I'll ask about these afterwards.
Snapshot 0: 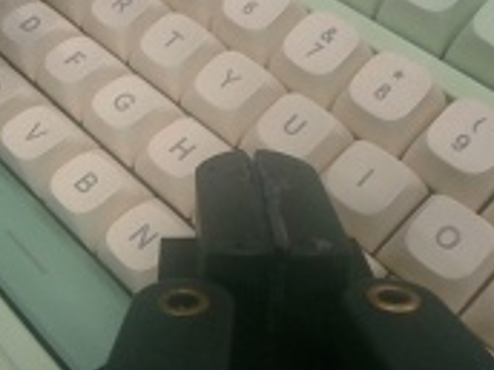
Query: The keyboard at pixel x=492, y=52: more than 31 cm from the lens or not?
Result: no
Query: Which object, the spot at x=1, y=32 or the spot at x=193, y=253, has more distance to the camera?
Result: spot at x=1, y=32
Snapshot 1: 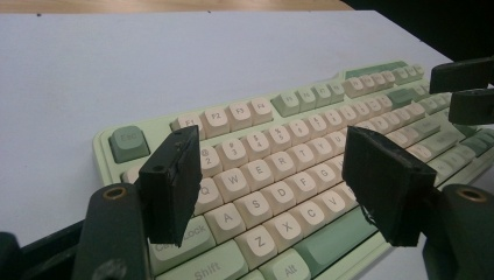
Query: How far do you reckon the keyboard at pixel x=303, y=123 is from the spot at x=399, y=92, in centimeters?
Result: 13.8
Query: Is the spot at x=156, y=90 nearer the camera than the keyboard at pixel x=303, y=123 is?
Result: no
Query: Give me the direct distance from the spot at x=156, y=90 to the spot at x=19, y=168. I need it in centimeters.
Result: 11.6
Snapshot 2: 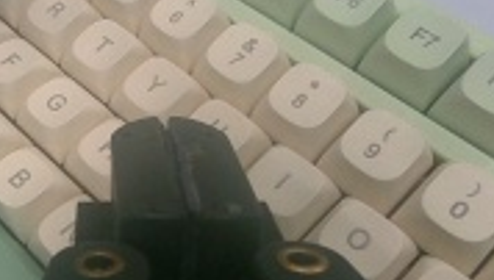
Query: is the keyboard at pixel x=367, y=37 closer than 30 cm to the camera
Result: yes
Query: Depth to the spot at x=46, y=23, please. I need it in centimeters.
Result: 15.2
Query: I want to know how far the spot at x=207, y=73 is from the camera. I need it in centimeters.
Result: 14.5
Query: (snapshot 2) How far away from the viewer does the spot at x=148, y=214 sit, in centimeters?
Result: 7.5
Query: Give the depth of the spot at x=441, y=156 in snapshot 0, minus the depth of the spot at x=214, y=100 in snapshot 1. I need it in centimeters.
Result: -12.2
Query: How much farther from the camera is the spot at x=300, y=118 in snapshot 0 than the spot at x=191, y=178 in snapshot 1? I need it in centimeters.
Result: 4.5
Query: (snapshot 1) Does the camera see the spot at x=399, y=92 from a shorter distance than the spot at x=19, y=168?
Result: no
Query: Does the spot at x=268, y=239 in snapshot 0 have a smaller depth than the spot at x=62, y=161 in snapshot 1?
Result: yes
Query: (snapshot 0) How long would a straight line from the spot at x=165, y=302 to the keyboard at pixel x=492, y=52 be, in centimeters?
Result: 9.4
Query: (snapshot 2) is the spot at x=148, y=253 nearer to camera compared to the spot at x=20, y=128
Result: yes
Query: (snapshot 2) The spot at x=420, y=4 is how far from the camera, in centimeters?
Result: 15.7
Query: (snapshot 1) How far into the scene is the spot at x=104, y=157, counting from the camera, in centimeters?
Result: 14.5
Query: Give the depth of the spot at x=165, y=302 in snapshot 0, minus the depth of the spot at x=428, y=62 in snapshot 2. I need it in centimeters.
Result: -7.0
